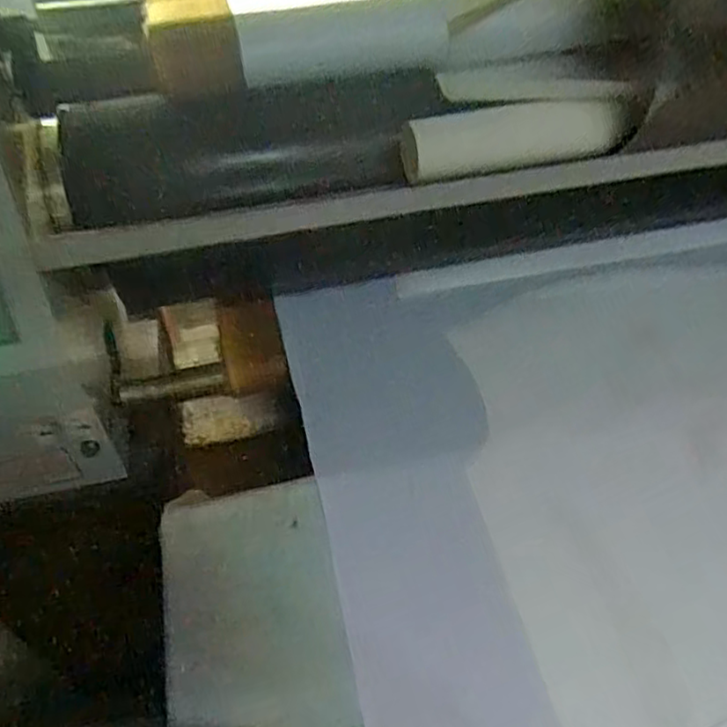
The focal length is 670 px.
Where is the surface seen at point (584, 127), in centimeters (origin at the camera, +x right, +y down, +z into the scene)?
(22.6, -24.1, 68.1)

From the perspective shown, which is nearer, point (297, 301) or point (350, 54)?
point (350, 54)

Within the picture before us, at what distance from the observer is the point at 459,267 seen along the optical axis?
0.890m

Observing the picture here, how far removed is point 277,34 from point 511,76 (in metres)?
0.273

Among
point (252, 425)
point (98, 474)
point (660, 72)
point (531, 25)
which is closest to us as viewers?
point (660, 72)

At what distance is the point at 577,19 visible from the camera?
737mm

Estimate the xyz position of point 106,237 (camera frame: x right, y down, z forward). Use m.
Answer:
(-0.232, -0.114, 0.603)

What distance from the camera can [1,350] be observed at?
630mm

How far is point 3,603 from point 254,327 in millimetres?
511

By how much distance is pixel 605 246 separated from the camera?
907mm

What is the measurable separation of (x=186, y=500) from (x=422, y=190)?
0.392 meters

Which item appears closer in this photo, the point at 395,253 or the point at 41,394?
the point at 41,394

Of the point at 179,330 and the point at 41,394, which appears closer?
the point at 41,394

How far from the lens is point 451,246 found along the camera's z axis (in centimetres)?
86.3

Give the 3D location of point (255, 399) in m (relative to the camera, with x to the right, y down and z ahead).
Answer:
(-0.155, 0.051, 0.960)

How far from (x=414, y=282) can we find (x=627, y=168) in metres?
0.292

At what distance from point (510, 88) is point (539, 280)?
0.249 m

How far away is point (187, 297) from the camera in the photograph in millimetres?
834

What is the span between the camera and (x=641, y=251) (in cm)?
90.4

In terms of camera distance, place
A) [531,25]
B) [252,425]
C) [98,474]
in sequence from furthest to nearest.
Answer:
[252,425] → [98,474] → [531,25]

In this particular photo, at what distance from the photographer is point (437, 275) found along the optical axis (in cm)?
88.3

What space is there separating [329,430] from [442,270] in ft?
0.928

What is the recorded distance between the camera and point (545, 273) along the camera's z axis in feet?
2.926
